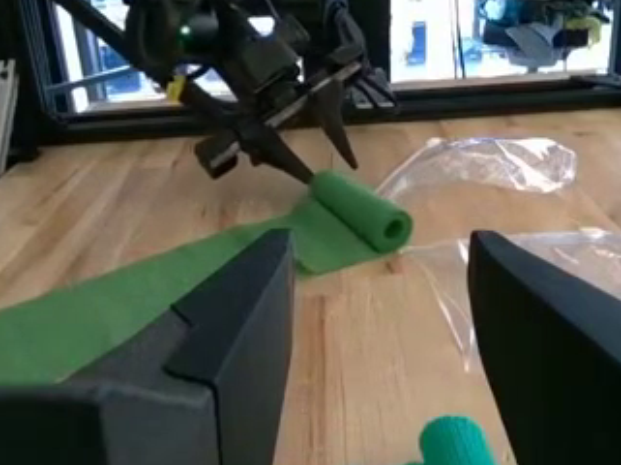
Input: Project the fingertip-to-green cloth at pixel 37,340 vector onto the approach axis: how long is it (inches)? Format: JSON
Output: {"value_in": 9.2}
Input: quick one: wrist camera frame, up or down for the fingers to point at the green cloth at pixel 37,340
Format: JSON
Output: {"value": "down"}
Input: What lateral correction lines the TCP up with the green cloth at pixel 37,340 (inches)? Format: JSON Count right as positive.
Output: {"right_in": -7.7}
